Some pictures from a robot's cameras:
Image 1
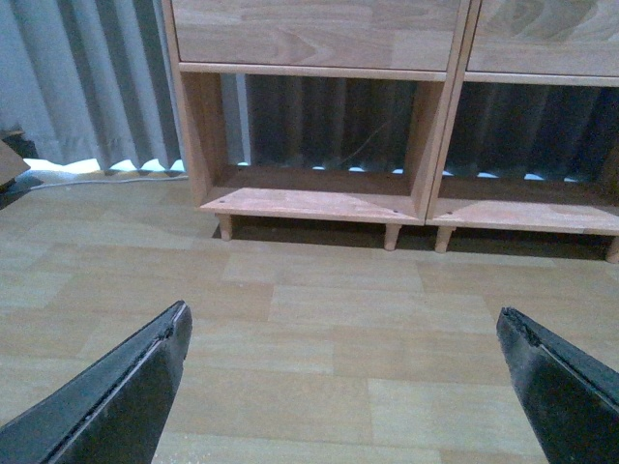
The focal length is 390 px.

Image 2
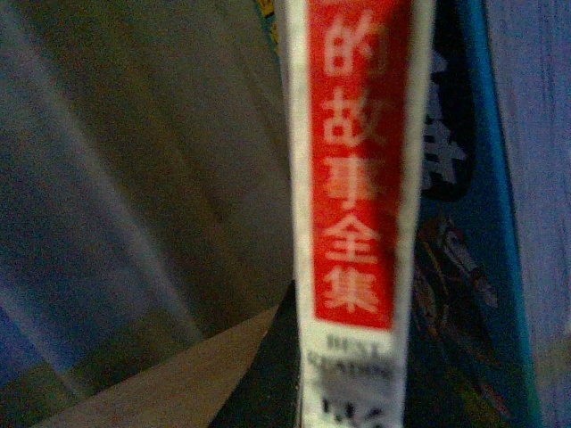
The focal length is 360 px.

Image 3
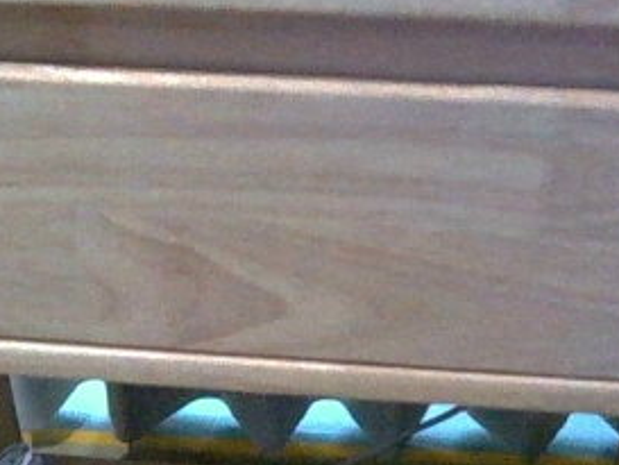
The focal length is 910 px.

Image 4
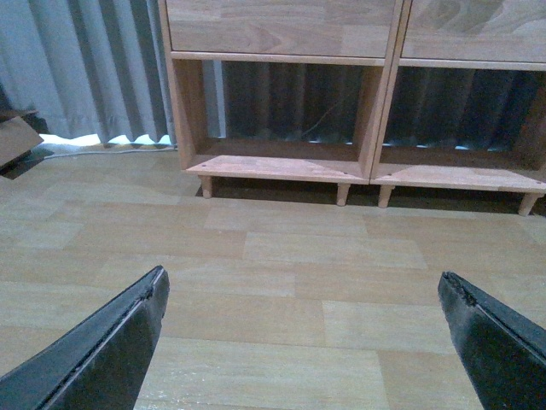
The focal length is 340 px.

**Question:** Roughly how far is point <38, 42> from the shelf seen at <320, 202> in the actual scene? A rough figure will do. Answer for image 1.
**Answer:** roughly 101 centimetres

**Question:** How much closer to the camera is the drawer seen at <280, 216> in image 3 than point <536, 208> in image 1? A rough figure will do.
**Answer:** 68 centimetres

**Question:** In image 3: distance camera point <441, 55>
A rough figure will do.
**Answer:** roughly 34 centimetres

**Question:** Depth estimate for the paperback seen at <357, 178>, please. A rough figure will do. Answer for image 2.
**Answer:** roughly 6 centimetres

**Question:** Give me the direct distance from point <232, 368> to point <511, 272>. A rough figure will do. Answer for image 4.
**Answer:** roughly 77 centimetres

